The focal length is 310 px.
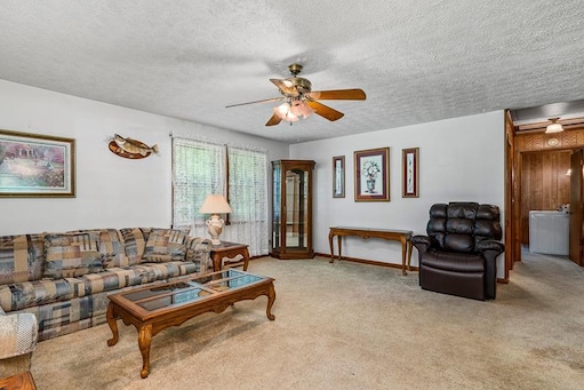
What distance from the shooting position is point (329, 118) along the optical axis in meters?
3.13

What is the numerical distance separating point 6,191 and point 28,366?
2243 millimetres

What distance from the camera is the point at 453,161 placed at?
4.95 metres

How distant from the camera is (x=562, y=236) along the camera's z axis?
268 inches

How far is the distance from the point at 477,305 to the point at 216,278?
286 centimetres

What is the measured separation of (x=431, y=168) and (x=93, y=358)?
5.02 m

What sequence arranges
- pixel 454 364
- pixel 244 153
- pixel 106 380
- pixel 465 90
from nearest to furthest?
pixel 106 380
pixel 454 364
pixel 465 90
pixel 244 153

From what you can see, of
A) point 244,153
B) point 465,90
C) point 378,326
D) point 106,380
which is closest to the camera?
point 106,380

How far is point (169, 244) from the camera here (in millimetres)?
3646

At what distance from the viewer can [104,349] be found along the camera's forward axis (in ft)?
7.55

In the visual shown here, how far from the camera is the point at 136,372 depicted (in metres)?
2.02

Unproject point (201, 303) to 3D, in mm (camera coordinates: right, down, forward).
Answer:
(-710, 844, 2322)

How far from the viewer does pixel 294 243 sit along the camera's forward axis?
243 inches

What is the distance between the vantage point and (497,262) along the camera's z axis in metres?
4.51

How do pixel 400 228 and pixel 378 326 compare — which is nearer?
pixel 378 326

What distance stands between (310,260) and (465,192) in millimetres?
2843

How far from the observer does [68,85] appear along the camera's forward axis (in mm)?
3079

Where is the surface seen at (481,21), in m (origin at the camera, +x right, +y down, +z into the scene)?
(1.27, -1.18, 2.21)

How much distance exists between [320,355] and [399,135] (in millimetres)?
4130

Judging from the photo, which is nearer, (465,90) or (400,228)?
(465,90)

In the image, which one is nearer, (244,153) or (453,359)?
(453,359)

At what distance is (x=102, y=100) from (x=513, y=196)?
6.42 meters

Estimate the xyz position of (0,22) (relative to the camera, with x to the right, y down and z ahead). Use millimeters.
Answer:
(-2025, -1197, 1953)
